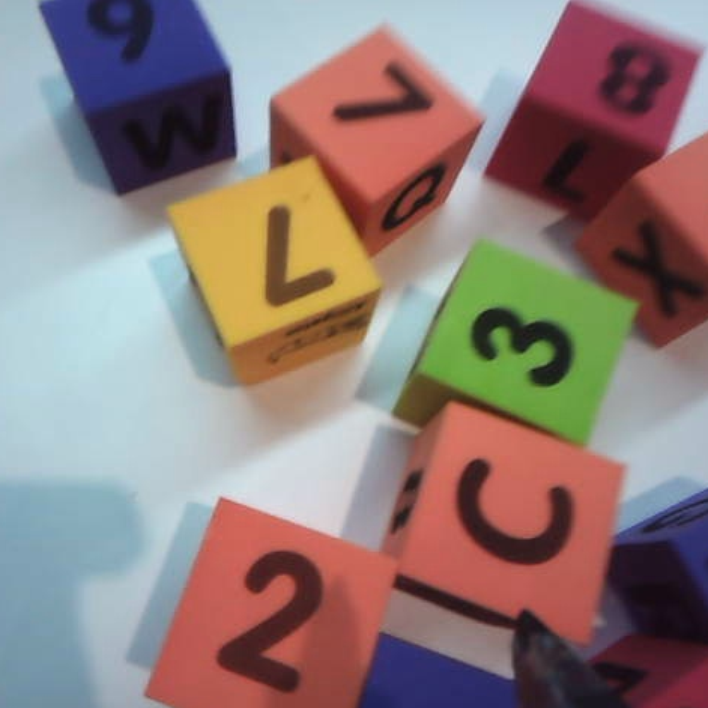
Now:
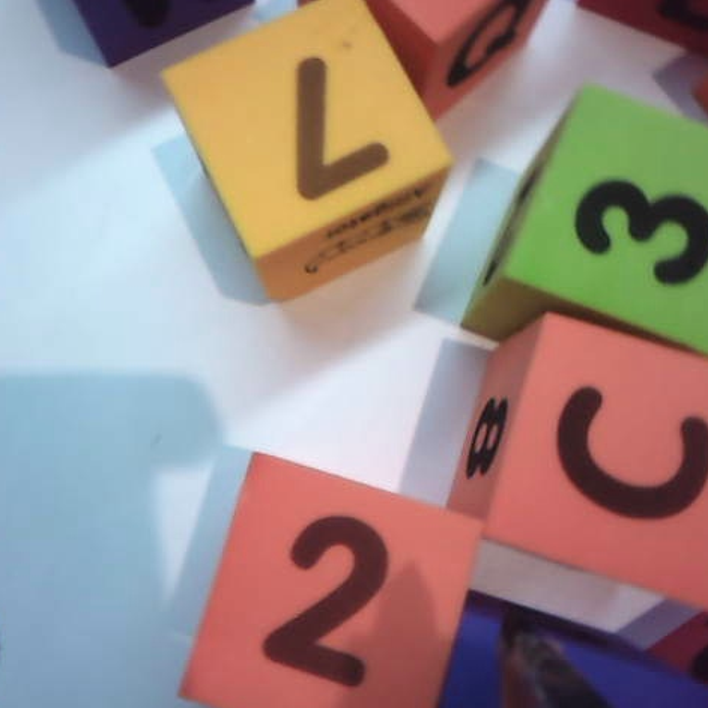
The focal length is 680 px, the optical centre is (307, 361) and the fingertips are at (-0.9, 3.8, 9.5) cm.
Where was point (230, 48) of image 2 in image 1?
[220, 194]
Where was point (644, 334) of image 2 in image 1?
[521, 422]
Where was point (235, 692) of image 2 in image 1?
[192, 694]
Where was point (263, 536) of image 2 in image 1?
[223, 565]
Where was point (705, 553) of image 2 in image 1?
[568, 593]
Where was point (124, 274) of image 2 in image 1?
[117, 356]
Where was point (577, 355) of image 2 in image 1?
[472, 435]
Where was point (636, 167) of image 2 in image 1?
[517, 299]
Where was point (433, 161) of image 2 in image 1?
[368, 285]
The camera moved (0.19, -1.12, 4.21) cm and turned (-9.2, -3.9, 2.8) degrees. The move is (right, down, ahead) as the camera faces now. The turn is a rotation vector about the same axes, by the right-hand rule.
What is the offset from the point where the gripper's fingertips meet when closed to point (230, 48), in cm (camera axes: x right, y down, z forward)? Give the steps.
Match in image 1: (220, 194)
Lens distortion: small, but there's too little parallax to triangulate reliably
Estimated depth: about 15.7 cm
Right of the camera = (x - centre x) * depth / focal length = (230 - 307) * 15.7 / 680 = -1.8 cm
Down from the camera = (y - centre y) * depth / focal length = (48 - 361) * 15.7 / 680 = -7.2 cm
Offset = (right, down, depth) - fingertips = (-1.8, -7.2, 15.7) - (-0.9, 3.8, 9.5) = (-0.9, -11.0, 6.2) cm
Between the fingers? no
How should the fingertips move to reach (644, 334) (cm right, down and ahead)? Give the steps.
Match in image 1: (521, 422)
Lens distortion: small
Corrected for the turn = (521, 422) rotated by (9.2, 3.9, -2.8) degrees = (573, 301)
Parallax in x = 573 - 644 = -71 px
Pixels from centre = 573 - 307 = 266 px
Depth = (focal length * move right - pixels from centre * move ahead) / parallax = (680 * 0.19 - 266 * 4.21) / (-71) = (129.2 - 1119.86) / (-71) = -990.66 / (-71) = 14.0 cm
Right of the camera = (x - centre x) * depth / focal length = (644 - 307) * 14.0 / 680 = 6.9 cm
Down from the camera = (y - centre y) * depth / focal length = (334 - 361) * 14.0 / 680 = -0.6 cm
Offset = (right, down, depth) - fingertips = (6.9, -0.6, 14.0) - (-0.9, 3.8, 9.5) = (7.8, -4.4, 4.5) cm
Between the fingers? no
